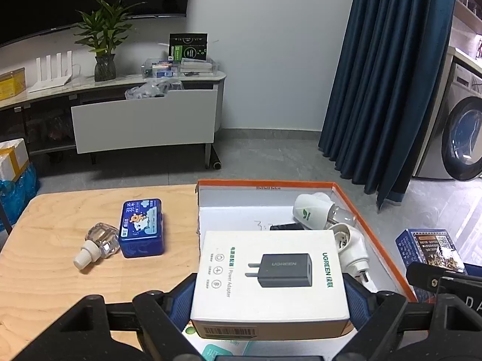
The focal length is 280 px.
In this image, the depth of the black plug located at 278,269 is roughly 13 centimetres.
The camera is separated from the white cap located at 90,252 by 29 centimetres.
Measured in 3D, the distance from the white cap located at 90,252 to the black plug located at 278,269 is 27 centimetres.
